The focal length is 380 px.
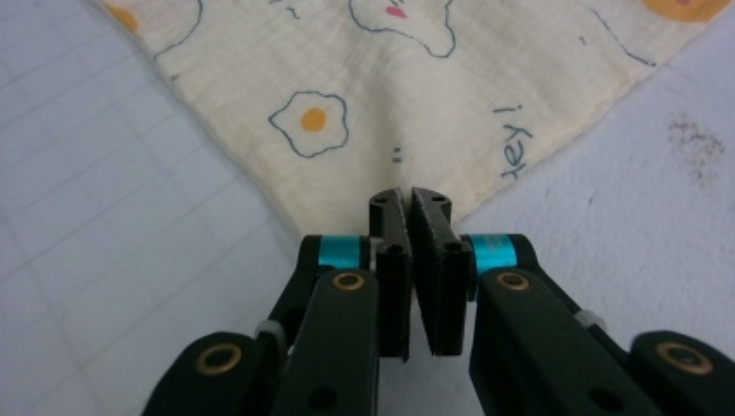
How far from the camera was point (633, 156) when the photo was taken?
0.12m

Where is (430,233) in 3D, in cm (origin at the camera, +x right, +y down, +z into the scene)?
(1.3, 0.5, 8.0)

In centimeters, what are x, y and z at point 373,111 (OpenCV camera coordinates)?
(0.2, -3.4, 13.4)

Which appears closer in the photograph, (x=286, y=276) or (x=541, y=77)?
(x=286, y=276)

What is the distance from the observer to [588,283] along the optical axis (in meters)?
0.11

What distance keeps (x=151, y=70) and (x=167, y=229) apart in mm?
71

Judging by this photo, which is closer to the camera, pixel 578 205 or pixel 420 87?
pixel 578 205

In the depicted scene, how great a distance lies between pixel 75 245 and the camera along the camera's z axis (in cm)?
11.7

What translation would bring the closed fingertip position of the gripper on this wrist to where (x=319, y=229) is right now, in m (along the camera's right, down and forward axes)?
(-0.023, 0.000, 0.004)

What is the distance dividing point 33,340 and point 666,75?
0.734ft

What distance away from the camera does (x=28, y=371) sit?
0.333 ft

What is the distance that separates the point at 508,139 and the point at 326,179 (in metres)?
0.06

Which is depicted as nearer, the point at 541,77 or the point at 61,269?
the point at 61,269

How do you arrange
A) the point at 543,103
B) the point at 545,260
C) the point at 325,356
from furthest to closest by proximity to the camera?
the point at 543,103 → the point at 545,260 → the point at 325,356

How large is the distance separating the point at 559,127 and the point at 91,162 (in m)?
0.16

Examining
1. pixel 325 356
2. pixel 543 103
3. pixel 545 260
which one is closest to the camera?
pixel 325 356

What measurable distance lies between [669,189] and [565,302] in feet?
0.27

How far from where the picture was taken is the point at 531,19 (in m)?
0.15

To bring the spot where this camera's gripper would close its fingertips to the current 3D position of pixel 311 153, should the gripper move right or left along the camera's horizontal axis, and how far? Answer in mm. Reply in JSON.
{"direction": "left", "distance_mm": 28}

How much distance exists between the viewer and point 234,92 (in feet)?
0.46

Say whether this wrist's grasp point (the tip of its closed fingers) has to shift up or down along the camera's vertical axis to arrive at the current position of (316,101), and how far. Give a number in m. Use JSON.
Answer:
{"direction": "up", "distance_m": 0.045}

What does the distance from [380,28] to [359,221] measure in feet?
0.28

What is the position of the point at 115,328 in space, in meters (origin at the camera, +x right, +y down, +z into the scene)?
(-0.071, 0.034, 0.106)

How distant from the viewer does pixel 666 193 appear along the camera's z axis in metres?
0.12

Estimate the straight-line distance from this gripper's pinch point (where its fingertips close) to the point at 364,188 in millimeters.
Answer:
19

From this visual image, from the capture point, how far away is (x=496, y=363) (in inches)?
2.53

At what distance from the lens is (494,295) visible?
6.5 centimetres
